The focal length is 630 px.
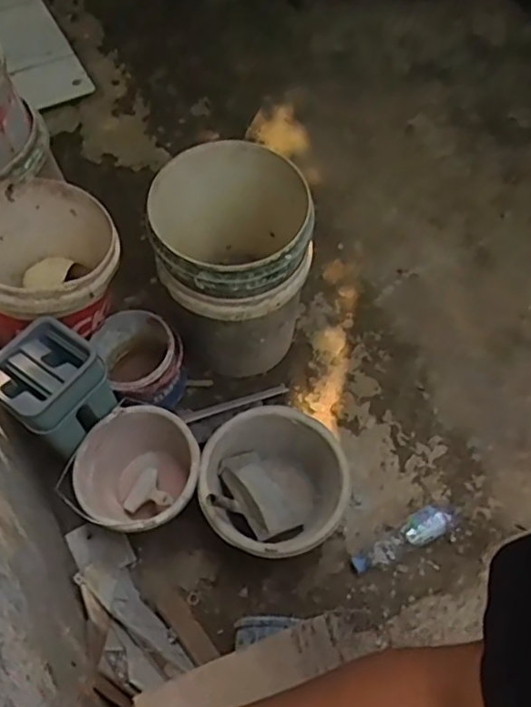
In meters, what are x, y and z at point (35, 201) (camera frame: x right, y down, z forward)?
(-0.514, -0.340, 1.416)

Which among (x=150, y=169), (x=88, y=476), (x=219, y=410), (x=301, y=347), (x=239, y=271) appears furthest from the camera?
(x=150, y=169)

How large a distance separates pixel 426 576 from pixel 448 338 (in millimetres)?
653

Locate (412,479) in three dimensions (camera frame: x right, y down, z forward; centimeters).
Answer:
(34.8, 29.8, 147.5)

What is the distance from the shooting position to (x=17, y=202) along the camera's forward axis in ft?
4.623

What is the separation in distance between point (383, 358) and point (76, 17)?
1743 millimetres

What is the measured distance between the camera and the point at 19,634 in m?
0.796

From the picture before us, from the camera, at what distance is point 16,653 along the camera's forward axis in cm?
75.7

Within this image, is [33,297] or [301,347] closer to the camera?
[33,297]

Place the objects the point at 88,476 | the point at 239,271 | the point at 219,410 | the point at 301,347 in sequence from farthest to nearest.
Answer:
the point at 301,347 > the point at 219,410 > the point at 88,476 > the point at 239,271

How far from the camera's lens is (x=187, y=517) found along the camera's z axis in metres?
1.381

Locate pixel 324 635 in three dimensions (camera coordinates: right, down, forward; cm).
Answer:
(11.4, 54.4, 119.9)

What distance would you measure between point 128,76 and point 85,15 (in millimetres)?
353

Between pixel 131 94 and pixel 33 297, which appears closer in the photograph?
pixel 33 297

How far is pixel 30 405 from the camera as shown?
1154mm

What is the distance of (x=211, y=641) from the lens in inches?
50.35

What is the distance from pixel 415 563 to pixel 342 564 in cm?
16.4

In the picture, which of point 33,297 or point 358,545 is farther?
point 358,545

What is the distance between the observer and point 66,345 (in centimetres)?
123.7

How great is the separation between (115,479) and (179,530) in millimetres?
194

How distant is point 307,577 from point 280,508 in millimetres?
161

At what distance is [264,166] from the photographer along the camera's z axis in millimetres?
1296

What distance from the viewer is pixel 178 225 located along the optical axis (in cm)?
145.8
